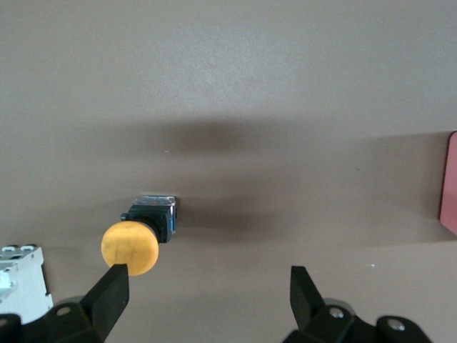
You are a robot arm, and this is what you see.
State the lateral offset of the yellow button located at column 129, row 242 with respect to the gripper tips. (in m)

0.056 m left

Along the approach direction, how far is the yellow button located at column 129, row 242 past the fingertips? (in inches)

0.8 in

